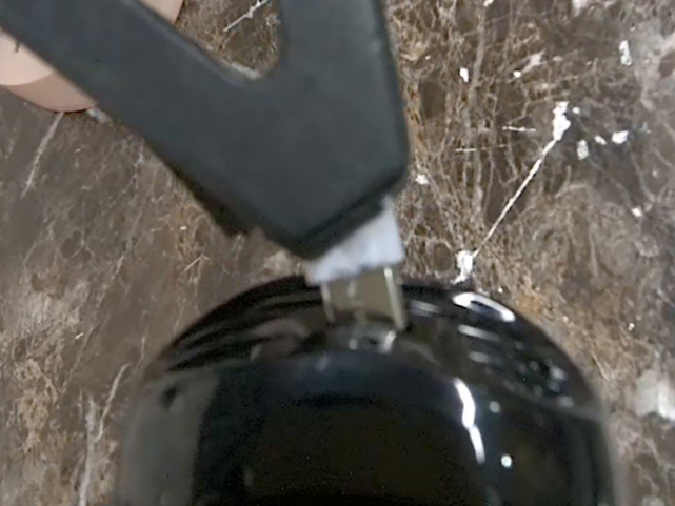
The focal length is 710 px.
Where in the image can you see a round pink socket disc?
(8, 47)

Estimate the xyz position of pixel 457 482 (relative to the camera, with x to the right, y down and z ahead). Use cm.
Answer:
(1.1, 1.9, 6.7)

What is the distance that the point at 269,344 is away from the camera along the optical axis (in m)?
0.071

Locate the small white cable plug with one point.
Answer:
(356, 253)

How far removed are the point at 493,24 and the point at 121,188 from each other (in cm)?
15.0

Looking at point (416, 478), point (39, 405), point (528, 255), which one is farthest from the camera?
point (39, 405)

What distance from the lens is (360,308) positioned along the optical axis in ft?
0.242

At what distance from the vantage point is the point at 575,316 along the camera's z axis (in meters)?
0.196

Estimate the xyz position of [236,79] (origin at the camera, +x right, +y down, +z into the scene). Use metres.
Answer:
(-0.009, -0.015, 0.065)

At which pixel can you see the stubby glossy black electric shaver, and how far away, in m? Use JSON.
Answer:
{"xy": [372, 447], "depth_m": 0.067}

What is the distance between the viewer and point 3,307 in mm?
291

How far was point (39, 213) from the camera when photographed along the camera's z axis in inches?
11.48

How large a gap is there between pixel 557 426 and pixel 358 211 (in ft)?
0.090

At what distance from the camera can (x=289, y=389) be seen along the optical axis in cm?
6.7

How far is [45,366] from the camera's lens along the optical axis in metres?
0.276

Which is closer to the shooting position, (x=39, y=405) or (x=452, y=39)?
(x=452, y=39)

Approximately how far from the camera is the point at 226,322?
0.078 metres

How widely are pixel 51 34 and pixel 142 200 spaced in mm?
211

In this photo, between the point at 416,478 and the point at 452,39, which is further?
the point at 452,39

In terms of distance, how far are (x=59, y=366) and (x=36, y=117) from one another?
0.331ft
